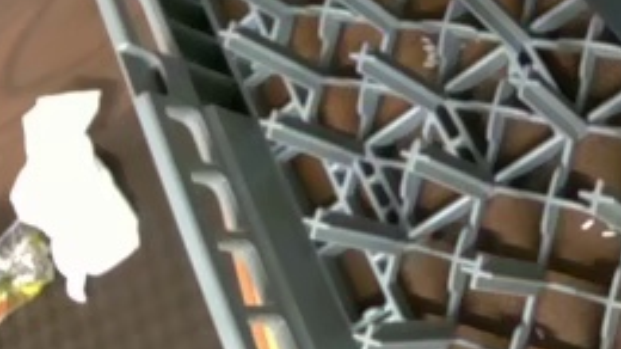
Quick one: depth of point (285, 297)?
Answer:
375 millimeters
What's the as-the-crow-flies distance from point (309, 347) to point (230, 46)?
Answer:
176 millimeters
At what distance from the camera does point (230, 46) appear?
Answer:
443 millimeters
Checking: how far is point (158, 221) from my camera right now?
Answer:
496 millimeters
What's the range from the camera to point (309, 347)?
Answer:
365 millimeters
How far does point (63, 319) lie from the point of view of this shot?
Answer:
528 millimeters
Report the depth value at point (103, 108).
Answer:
537 millimeters
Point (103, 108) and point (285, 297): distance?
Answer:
228 millimeters
